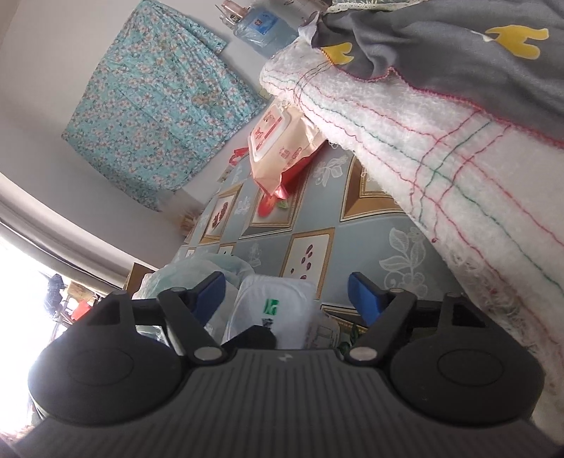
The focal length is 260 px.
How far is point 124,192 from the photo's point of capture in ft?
6.04

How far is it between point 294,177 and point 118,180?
1988 mm

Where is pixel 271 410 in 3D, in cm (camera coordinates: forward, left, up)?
(3.9, 0.3, -3.7)

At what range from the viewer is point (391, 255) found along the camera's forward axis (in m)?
0.18

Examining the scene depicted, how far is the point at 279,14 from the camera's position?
1.26 meters

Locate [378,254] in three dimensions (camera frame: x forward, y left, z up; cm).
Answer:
(18.9, -6.9, -3.0)

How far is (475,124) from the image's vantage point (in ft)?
0.35

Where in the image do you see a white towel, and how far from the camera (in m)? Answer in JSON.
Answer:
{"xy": [441, 154], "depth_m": 0.115}

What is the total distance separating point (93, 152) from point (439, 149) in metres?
2.23

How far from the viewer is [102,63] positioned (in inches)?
50.66

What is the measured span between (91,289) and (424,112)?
1.98m

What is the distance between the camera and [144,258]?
1586 millimetres

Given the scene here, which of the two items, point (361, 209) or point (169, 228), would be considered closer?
point (361, 209)

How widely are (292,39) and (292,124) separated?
1350 mm

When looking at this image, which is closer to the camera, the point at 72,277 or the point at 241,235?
the point at 241,235

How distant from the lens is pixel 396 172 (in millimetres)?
146

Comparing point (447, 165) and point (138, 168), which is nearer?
point (447, 165)

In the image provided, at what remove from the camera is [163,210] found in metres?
1.99
